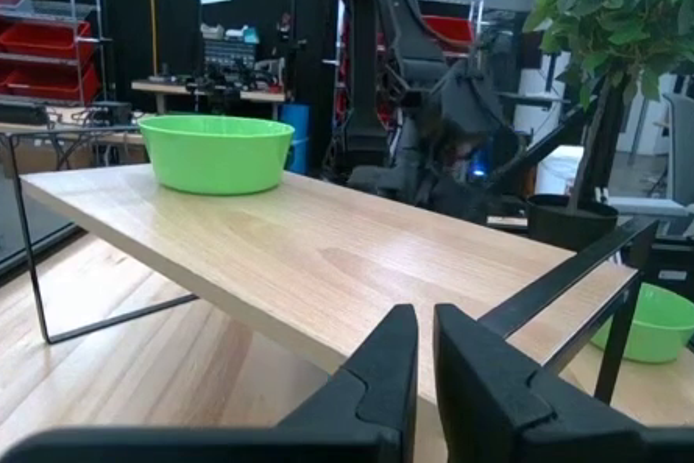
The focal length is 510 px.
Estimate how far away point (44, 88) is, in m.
2.025
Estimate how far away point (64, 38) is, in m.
1.944
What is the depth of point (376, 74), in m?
0.701
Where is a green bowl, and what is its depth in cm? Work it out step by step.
Position in the image: (215, 153)
Opposite edges: (150, 155), (286, 155)
Apparent span = 286 - 150 = 136 px
Real span: about 10.0 cm
Distance = focal length * real span / apparent span = 510 * 10.0 / 136 = 37.5 cm
